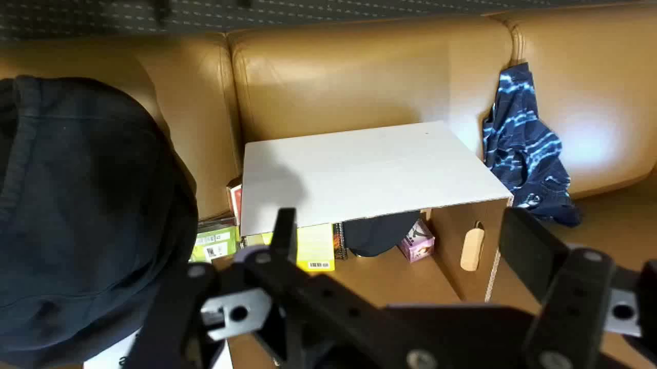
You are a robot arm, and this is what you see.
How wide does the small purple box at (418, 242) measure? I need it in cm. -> I'd put it at 7.7 centimetres.
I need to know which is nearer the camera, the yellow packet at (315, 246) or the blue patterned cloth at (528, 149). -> The yellow packet, by the look of it.
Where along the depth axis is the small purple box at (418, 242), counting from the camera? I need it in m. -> The small purple box at (418, 242) sits about 0.824 metres away.
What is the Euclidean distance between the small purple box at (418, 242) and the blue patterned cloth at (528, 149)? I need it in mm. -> It comes to 347 millimetres.
